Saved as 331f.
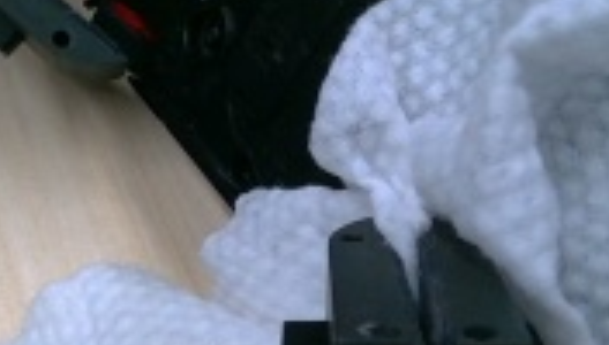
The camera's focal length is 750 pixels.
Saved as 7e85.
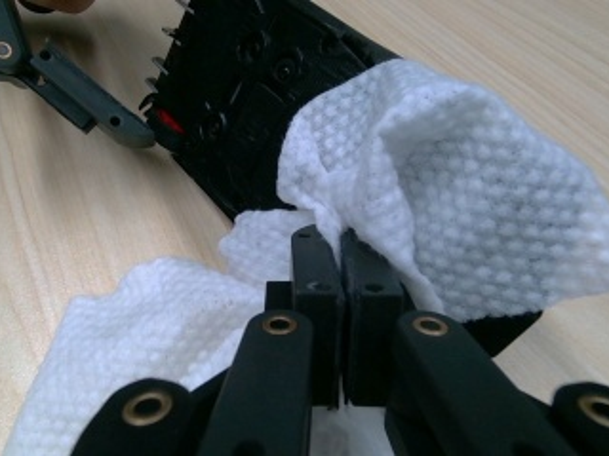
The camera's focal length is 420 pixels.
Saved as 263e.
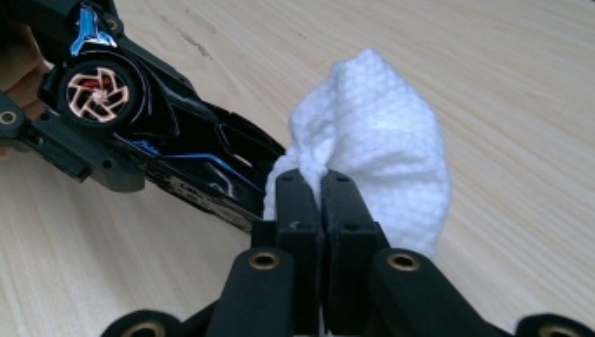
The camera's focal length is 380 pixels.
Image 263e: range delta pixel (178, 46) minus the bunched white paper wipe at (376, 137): 222 millimeters
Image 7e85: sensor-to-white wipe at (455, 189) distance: 81 millimeters
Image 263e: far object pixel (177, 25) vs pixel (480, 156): Pixel (177, 25)
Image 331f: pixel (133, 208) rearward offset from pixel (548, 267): 73 millimeters
